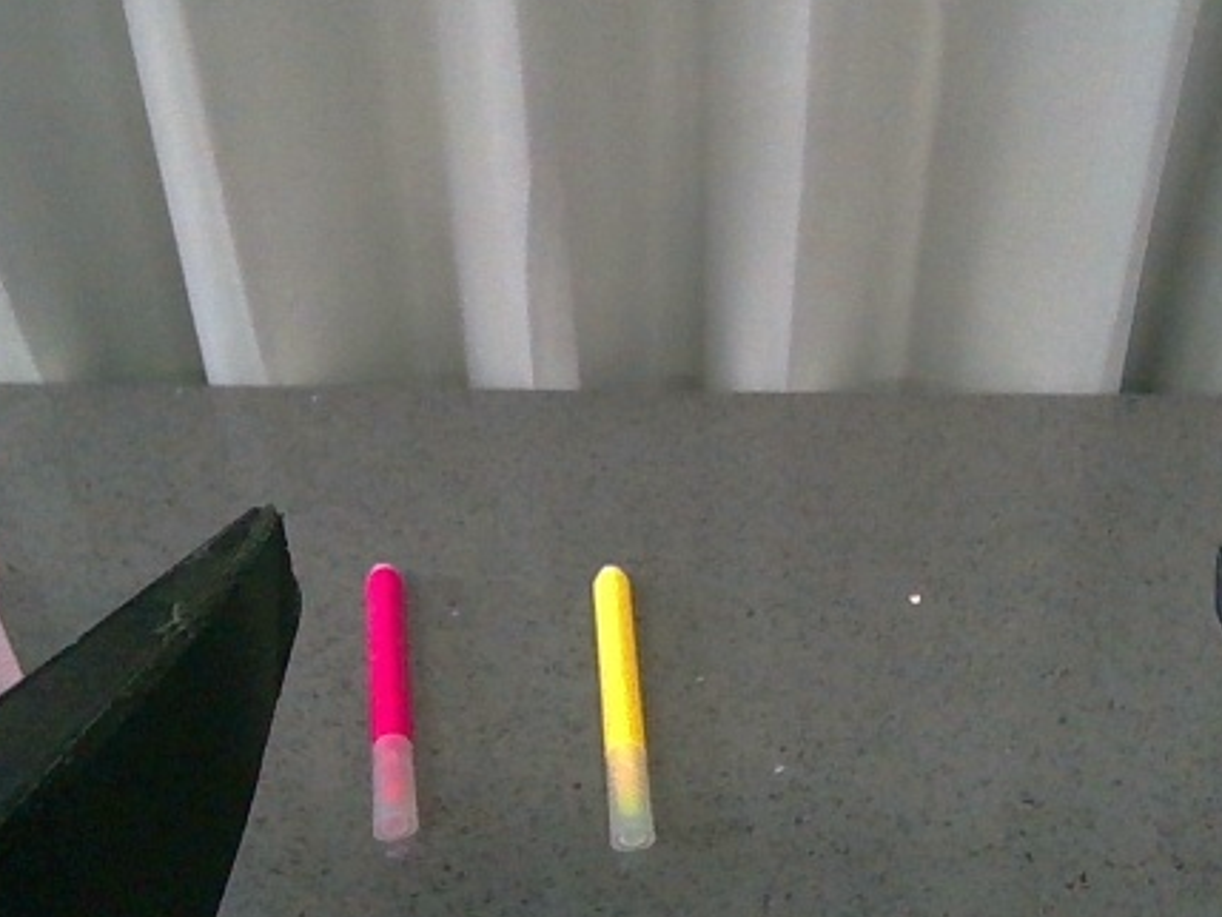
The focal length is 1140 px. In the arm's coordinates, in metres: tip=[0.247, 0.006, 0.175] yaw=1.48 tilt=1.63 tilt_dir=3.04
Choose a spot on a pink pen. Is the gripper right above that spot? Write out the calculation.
Pink pen: at (385, 690)
Spot straight below the gripper: below the picture
Offset right in the picture ≈ -0.118 m
Offset up in the picture ≈ 0.246 m
Picture right, in the arm's axes = (cos(yaw), sin(yaw)) = (cos(1.48), sin(1.48)) = (0.091, 0.996)
Picture up, in the arm's axes = (-sin(yaw), cos(yaw)) = (-0.996, 0.091)
Move = offset right × picture right + offset up × picture up = -0.118 × (0.091, 0.996) + 0.246 × (-0.996, 0.091) = (-0.256, -0.095) m
Target = tip + move = (0.247, 0.006) + (-0.256, -0.095) = (-0.009, -0.089) m
Distance to move = √((-0.256)² + (-0.095)²) = 0.273 m
Lined up (within 0.02 m)? 0.273 ≥ 0.02, so no
